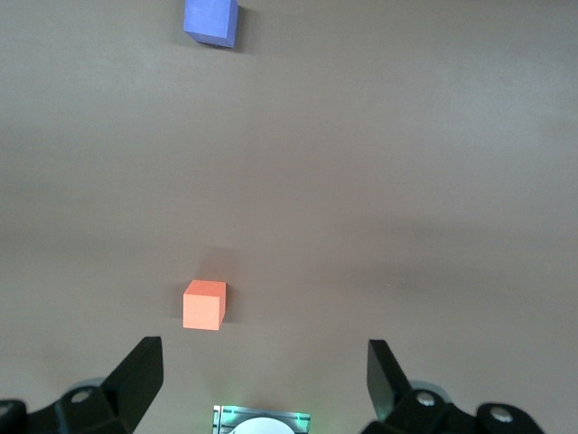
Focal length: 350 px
nearer of the surface at 131,63 and the surface at 275,295:
surface at 131,63
the surface at 205,96 range from camera (cm):
54.9
estimated depth of the surface at 467,53 (cm):
53.3
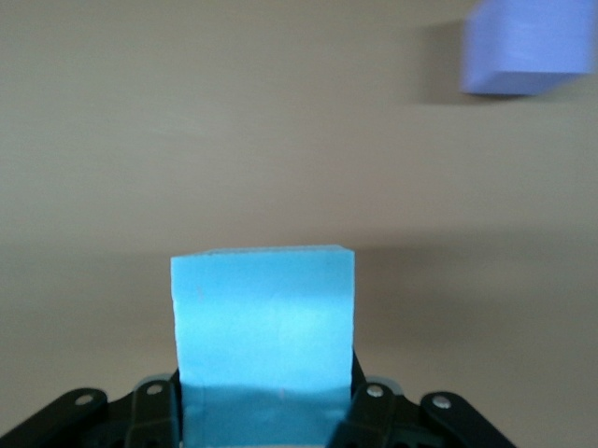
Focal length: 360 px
nearer of the surface at 219,320 and the surface at 81,120:
surface at 219,320
the surface at 471,299 range from camera (cm):
31.9
estimated depth of the surface at 512,355 (cm):
32.3
